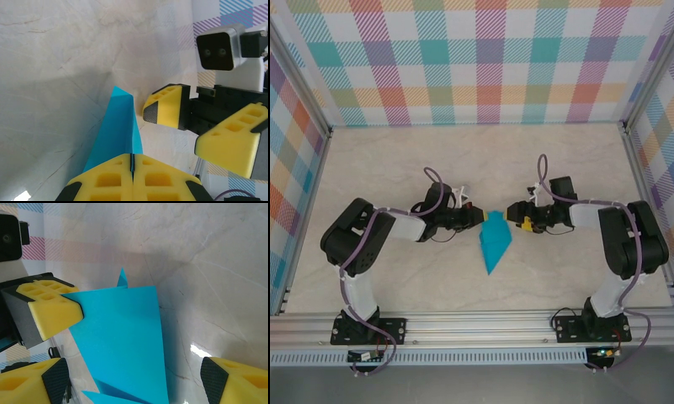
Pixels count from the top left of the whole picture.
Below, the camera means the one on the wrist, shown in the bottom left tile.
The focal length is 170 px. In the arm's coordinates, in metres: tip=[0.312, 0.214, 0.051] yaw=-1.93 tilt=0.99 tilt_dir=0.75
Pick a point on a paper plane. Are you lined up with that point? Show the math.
Paper plane: at (126, 337)
Where the gripper would land if it went straight down: (181, 350)
Error right in the image ~ -0.034 m
Error up in the image ~ 0.006 m
Image right, in the arm's axes = (cos(yaw), sin(yaw)) = (cos(-1.93), sin(-1.93)) = (-0.352, -0.936)
Image up, in the arm's axes = (-sin(yaw), cos(yaw)) = (0.936, -0.352)
Move = error right * image right + error up * image up = -0.034 * (-0.352, -0.936) + 0.006 * (0.936, -0.352) = (0.018, 0.030) m
New position = tip + move = (0.312, 0.214) + (0.018, 0.030) = (0.330, 0.244) m
Distance to move = sqrt(0.018**2 + 0.030**2) = 0.035 m
Lined up (within 0.02 m)? 0.035 >= 0.02, so no
